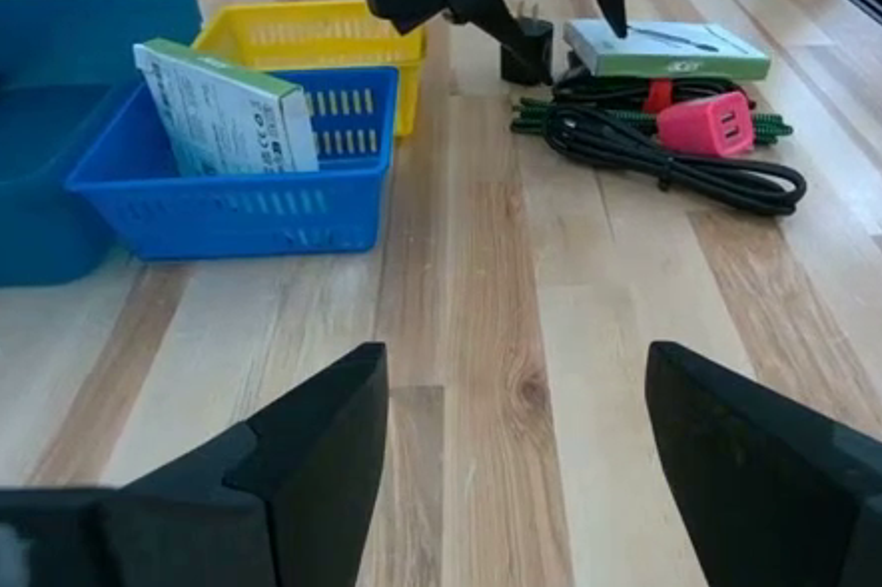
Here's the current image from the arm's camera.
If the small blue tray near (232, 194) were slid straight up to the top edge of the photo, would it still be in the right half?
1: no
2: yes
1
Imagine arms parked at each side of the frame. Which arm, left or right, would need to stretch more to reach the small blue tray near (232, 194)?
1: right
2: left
1
